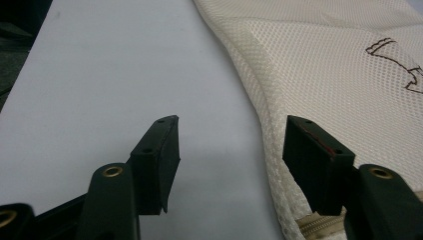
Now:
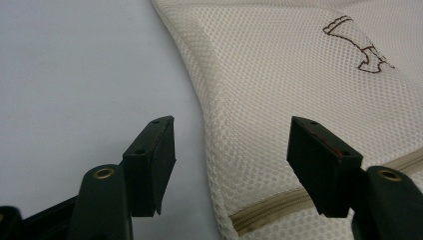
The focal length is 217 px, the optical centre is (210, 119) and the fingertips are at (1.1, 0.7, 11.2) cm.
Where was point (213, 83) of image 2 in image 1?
[272, 89]
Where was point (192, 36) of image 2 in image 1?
[246, 45]
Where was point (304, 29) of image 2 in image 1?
[348, 48]
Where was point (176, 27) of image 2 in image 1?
[229, 37]
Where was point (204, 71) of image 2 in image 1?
[259, 78]
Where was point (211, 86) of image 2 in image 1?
[270, 91]
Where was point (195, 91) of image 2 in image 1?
[248, 97]
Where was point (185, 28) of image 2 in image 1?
[239, 38]
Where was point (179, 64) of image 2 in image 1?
[230, 72]
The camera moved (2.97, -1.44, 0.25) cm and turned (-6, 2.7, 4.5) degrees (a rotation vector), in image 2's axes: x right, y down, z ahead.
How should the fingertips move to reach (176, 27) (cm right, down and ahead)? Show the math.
Same point in image 1: (229, 37)
Lens distortion: small
With the camera's turn undone = (229, 37) rotated by (6, -2.7, -4.5) degrees = (212, 9)
Disparity in x = 212 - 176 = 36 px
Pixels from centre = 212 - 210 = 2 px
Depth = (focal length · move right - pixels from centre · move ahead) / disparity = (217 · 2.97 - 2 · 0.25) / 36 = (644.49 - 0.5) / 36 = 643.99 / 36 = 17.9 cm
Right of the camera = (x - centre x) · depth / focal length = (176 - 210) · 17.9 / 217 = -2.8 cm
Down from the camera = (y - centre y) · depth / focal length = (27 - 119) · 17.9 / 217 = -7.6 cm
Offset = (right, down, depth) - fingertips = (-2.8, -7.6, 17.9) - (1.1, 0.7, 11.2) = (-3.9, -8.3, 6.7) cm
If I closed now, would that point be between the fingertips? no
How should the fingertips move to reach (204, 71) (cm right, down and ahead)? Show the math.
Same point in image 1: (259, 78)
Lens distortion: small
With the camera's turn undone = (259, 78) rotated by (6, -2.7, -4.5) degrees = (245, 51)
Disparity in x = 245 - 204 = 41 px
Pixels from centre = 245 - 210 = 35 px
Depth = (focal length · move right - pixels from centre · move ahead) / disparity = (217 · 2.97 - 35 · 0.25) / 41 = (644.49 - 8.75) / 41 = 635.74 / 41 = 15.5 cm
Right of the camera = (x - centre x) · depth / focal length = (204 - 210) · 15.5 / 217 = -0.4 cm
Down from the camera = (y - centre y) · depth / focal length = (71 - 119) · 15.5 / 217 = -3.4 cm
Offset = (right, down, depth) - fingertips = (-0.4, -3.4, 15.5) - (1.1, 0.7, 11.2) = (-1.5, -4.1, 4.3) cm
If I closed now, would that point be between the fingertips? no
